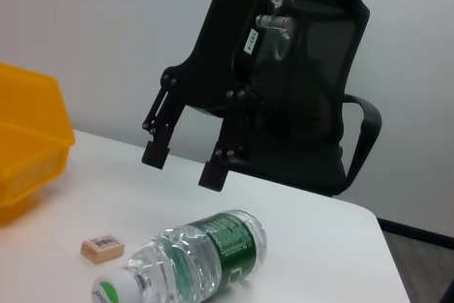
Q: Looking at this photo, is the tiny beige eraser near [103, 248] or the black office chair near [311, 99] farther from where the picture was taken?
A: the black office chair
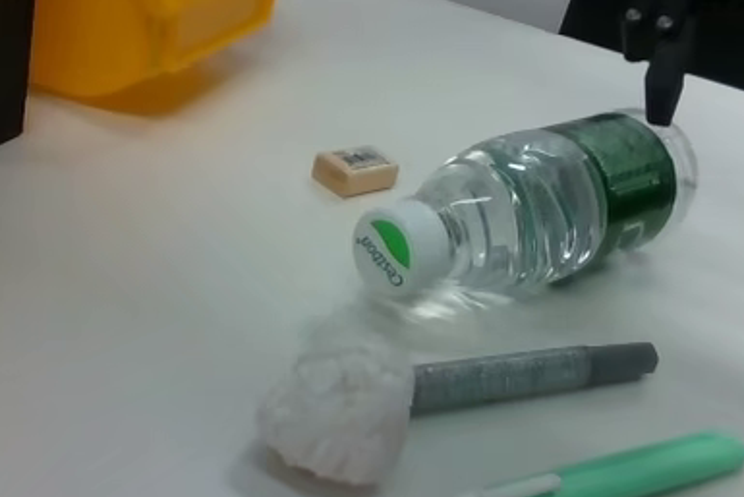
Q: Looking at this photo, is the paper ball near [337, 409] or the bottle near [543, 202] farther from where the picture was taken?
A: the bottle
